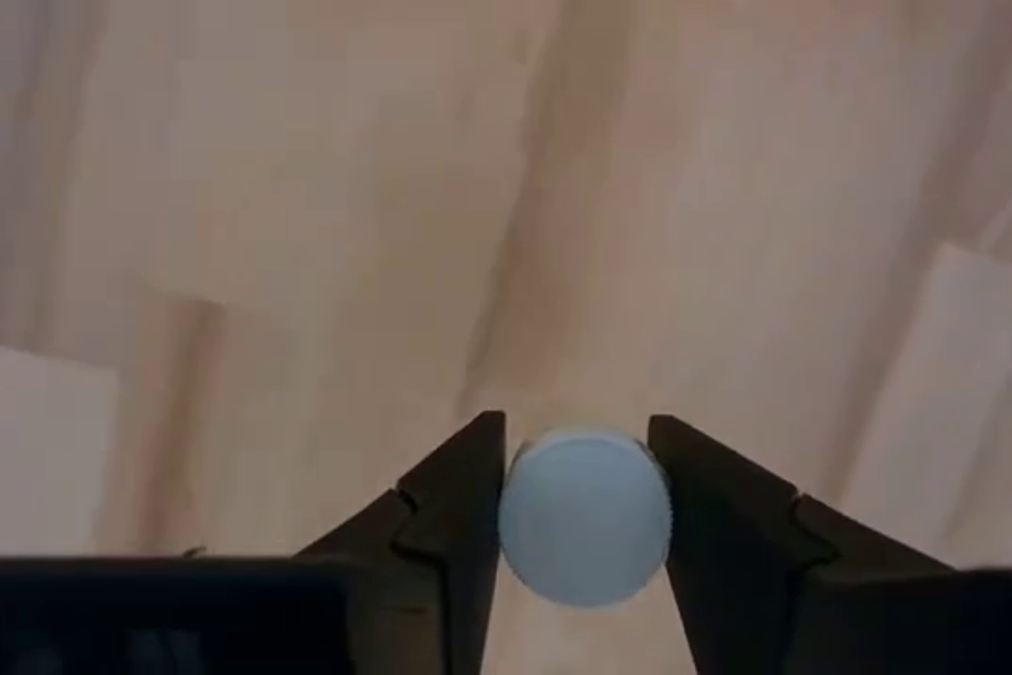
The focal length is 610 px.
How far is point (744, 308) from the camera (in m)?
0.201
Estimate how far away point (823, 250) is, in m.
0.199
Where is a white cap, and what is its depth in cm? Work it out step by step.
Location: (587, 509)
Endpoints: (584, 432), (584, 606)
Apparent size = 606 − 432 = 174 px
Actual size ≈ 2.8 cm
Distance = focal length × actual size / apparent size = 610 × 2.8 / 174 = 9.8 cm
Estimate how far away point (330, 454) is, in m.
0.189
